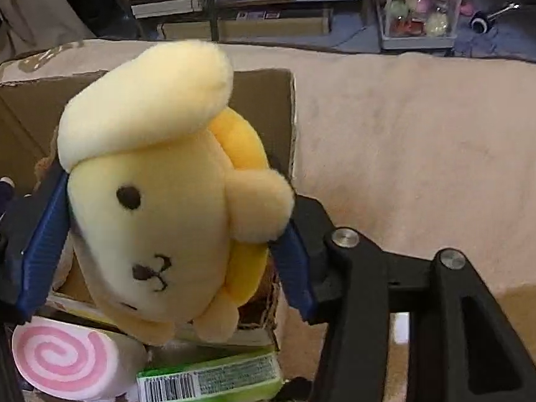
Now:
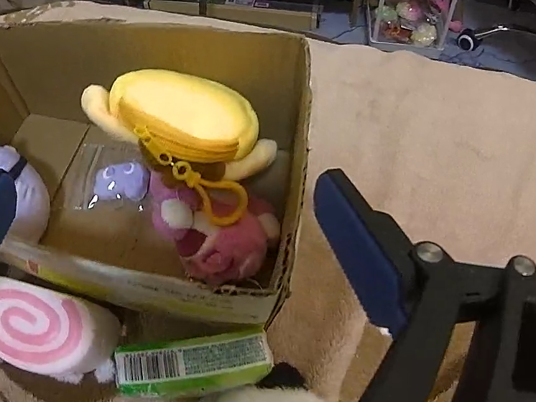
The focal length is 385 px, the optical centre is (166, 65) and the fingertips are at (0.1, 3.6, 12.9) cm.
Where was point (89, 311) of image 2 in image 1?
[113, 342]
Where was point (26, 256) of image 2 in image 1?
[52, 298]
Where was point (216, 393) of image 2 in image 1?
out of view
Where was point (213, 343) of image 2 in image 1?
[225, 365]
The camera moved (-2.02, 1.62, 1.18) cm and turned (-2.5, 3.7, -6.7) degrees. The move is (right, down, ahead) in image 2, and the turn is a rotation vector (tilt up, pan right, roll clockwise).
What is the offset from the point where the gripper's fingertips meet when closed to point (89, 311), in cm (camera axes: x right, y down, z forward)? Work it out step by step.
In image 1: (113, 342)
Lens distortion: too large to triangulate
Estimated depth ≈ 17.3 cm
Right of the camera ≈ -4.1 cm
Down from the camera ≈ 13.2 cm
From the fingertips = (right, down, depth) − fingertips = (-4.1, 13.2, 17.3) − (0.1, 3.6, 12.9) = (-4.2, 9.6, 4.4) cm
Is that point where the fingertips would close? no
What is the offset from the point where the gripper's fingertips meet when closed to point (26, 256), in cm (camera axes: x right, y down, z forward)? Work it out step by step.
In image 1: (52, 298)
Lens distortion: too large to triangulate
Estimated depth ≈ 16.7 cm
Right of the camera ≈ -7.0 cm
Down from the camera ≈ 9.6 cm
From the fingertips = (right, down, depth) − fingertips = (-7.0, 9.6, 16.7) − (0.1, 3.6, 12.9) = (-7.1, 6.0, 3.8) cm
Is that point where the fingertips would close? no
